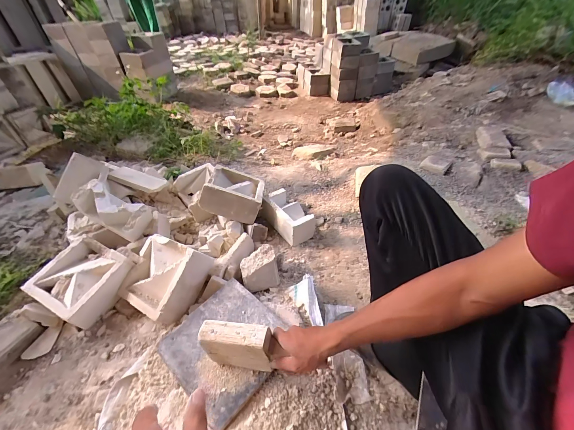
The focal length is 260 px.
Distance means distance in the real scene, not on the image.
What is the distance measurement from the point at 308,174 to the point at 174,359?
91.7 centimetres

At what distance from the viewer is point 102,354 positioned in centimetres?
65.9

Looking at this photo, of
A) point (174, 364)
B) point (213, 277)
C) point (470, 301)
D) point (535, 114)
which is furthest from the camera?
point (535, 114)

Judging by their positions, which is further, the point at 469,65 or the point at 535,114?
the point at 469,65

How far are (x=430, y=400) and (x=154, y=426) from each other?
0.467 meters

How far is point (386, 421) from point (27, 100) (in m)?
2.456

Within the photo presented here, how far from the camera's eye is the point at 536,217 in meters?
0.280

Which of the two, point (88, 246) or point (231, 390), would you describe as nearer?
point (231, 390)

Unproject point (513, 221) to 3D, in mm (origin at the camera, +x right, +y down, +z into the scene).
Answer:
(775, 22, 882)

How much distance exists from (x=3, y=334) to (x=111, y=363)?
0.960 feet

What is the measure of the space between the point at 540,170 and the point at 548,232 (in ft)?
3.954

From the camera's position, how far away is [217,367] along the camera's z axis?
0.568 metres

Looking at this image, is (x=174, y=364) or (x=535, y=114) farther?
(x=535, y=114)

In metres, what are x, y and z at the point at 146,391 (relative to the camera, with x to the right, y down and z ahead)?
(-0.302, 0.380, 0.553)

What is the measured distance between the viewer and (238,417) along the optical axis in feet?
1.685

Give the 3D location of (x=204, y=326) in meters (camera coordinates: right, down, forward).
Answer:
(-0.171, 0.230, 0.532)

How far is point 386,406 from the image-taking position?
56.0cm

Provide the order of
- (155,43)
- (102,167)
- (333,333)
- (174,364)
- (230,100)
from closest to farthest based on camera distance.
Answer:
(333,333), (174,364), (102,167), (155,43), (230,100)

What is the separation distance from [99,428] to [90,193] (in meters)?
0.599

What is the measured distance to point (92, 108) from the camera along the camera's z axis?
4.452 feet

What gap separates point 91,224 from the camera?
85.6cm

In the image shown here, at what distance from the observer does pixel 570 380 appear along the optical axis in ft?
0.921

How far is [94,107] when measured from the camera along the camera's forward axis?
4.388 ft
